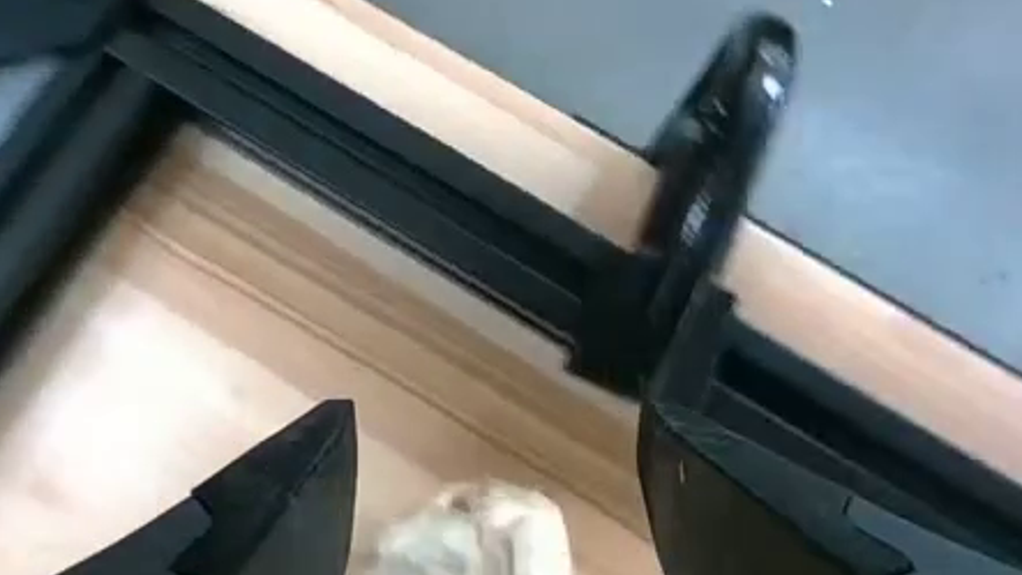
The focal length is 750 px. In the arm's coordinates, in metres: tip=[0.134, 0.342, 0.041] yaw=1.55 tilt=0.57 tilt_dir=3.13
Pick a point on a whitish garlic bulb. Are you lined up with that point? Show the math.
Whitish garlic bulb: at (504, 548)
Going straight down, the gripper lands at: (489, 452)
Offset right in the picture ~ 0.001 m
Offset up in the picture ~ -0.018 m
Picture right, in the arm's axes = (cos(yaw), sin(yaw)) = (cos(1.55), sin(1.55)) = (0.021, 1.000)
Picture up, in the arm's axes = (-sin(yaw), cos(yaw)) = (-1.000, 0.021)
Move = offset right * picture right + offset up * picture up = 0.001 * (0.021, 1.000) + (-0.018) * (-1.000, 0.021) = (0.018, 0.001) m
Goal = tip + move = (0.134, 0.342) + (0.018, 0.001) = (0.152, 0.343) m
Length of the move = sqrt(0.018**2 + 0.001**2) = 0.018 m
Lined up (within 0.02 m)? 0.018 < 0.02, so yes
